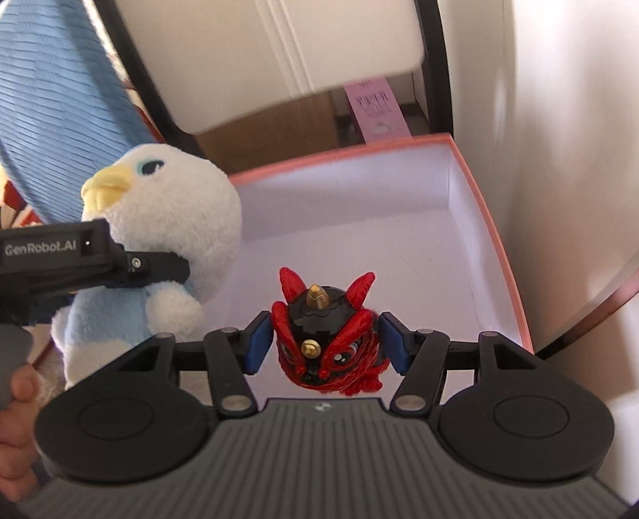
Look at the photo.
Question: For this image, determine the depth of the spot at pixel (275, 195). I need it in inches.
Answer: 12.6

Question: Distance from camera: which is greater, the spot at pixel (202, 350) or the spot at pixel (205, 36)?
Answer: spot at pixel (205, 36)

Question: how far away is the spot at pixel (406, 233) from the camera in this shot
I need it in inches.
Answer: 12.9

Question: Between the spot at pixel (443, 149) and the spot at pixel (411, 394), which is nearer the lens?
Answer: spot at pixel (411, 394)

